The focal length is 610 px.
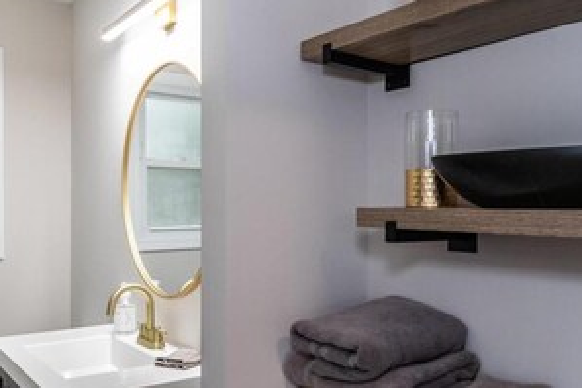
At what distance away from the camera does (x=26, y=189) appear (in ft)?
9.98

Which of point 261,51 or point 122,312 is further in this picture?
point 122,312

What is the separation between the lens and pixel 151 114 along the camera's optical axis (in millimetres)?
2382

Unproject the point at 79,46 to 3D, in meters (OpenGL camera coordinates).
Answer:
(-1.01, 0.70, -3.09)

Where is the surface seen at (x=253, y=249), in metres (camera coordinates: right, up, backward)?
(-0.06, -0.10, -1.10)

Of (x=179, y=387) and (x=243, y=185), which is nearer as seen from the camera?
(x=243, y=185)

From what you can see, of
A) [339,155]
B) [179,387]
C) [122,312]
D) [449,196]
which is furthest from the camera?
[122,312]

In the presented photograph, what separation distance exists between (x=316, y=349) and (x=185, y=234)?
1253 millimetres

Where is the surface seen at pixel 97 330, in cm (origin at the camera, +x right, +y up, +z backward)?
(-77, -55, -247)

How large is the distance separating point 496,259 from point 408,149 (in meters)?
0.25

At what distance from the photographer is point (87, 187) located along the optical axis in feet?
9.64

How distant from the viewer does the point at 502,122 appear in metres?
1.02

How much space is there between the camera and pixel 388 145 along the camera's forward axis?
4.05 feet

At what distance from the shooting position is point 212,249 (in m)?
1.10

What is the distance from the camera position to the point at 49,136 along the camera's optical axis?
312 cm

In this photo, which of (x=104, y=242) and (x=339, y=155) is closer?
(x=339, y=155)

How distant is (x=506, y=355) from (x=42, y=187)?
8.64 ft

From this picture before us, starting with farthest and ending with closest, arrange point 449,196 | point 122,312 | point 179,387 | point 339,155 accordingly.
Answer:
1. point 122,312
2. point 179,387
3. point 339,155
4. point 449,196

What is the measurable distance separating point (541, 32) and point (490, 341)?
0.53 meters

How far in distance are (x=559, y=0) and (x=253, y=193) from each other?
1.90 feet

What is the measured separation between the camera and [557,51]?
944 mm

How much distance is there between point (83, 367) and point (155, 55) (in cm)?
120

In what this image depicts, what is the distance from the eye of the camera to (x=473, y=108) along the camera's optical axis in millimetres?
1076
